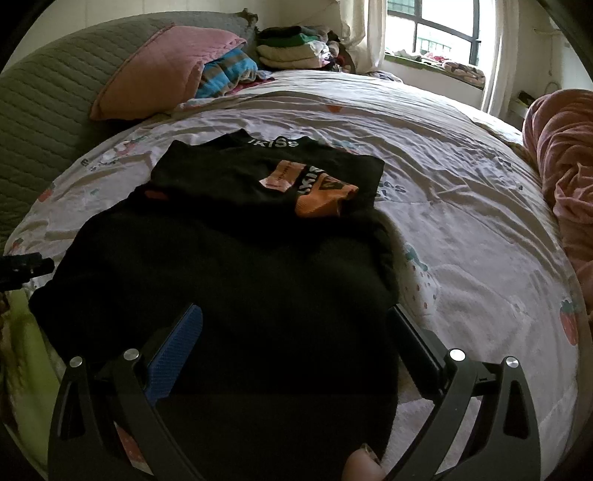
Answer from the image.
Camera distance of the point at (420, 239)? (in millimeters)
~237 millimeters
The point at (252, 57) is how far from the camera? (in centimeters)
~131.2 centimeters
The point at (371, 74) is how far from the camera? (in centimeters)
~177.1 centimeters
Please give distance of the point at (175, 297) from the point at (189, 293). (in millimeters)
~13 millimeters
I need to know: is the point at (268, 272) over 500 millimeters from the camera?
no
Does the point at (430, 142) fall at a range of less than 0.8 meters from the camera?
yes
